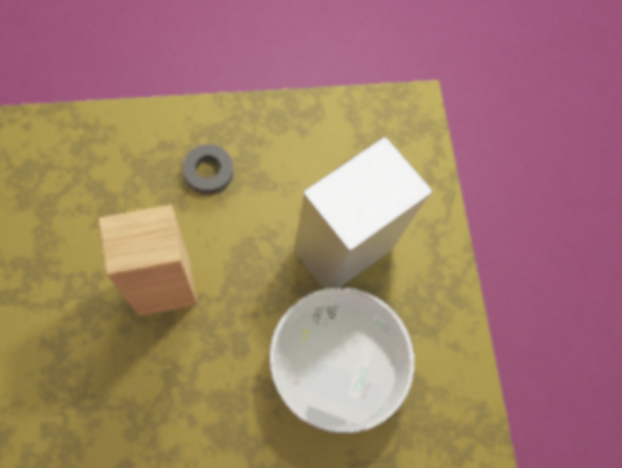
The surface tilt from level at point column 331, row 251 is 90 degrees.
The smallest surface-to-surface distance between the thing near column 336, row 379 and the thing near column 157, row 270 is 99 millimetres.
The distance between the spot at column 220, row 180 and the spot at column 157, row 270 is 213 millimetres.
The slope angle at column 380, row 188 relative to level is 0 degrees.
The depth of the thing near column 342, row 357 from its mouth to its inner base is 54 millimetres.
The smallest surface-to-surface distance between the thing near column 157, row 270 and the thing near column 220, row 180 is 86 millimetres.
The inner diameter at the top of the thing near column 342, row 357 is 145 millimetres.
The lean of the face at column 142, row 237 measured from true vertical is 90 degrees.
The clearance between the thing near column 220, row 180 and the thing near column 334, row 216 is 114 millimetres.
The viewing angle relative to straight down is 20 degrees.
